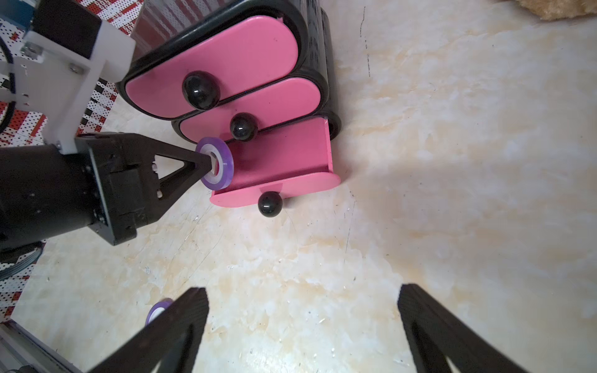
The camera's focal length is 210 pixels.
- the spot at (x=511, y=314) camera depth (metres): 0.177
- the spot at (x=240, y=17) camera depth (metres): 0.154
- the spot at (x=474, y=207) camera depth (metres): 0.211
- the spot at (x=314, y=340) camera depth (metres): 0.228
